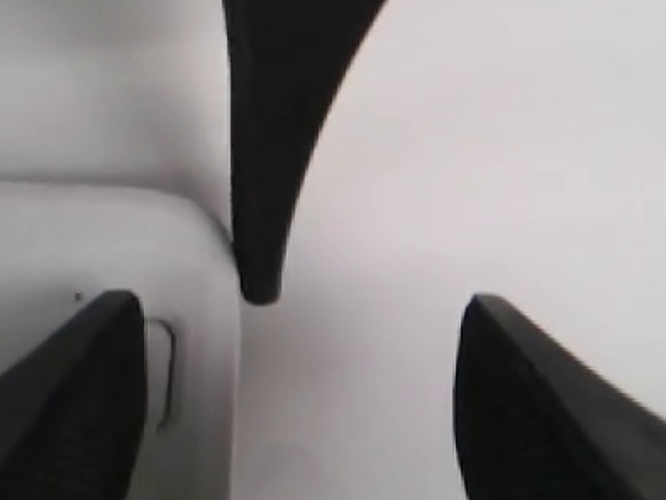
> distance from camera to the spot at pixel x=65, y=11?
17.7 cm
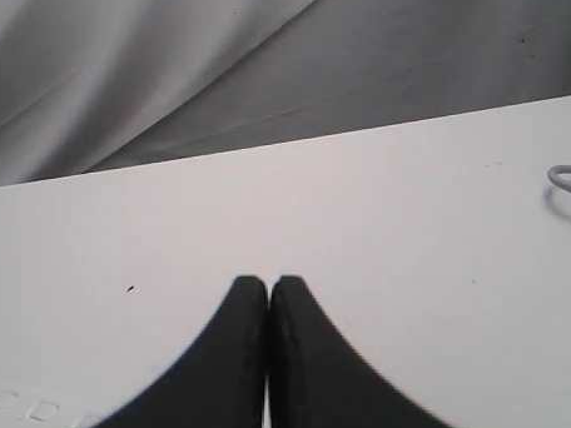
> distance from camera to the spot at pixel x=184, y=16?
116.7 cm
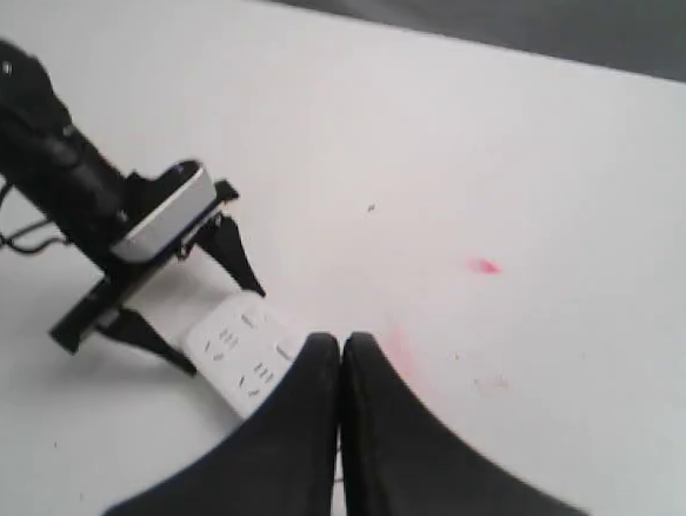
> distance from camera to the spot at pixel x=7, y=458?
42.4 cm
